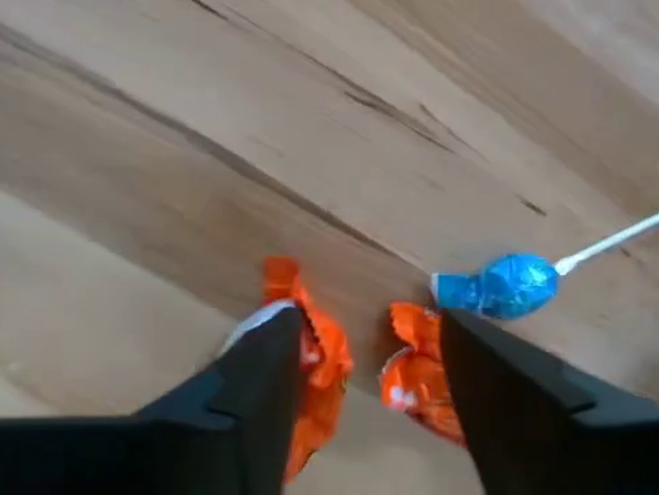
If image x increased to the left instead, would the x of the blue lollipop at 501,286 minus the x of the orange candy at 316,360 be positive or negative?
negative
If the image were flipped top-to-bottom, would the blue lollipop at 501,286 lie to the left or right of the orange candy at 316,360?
right
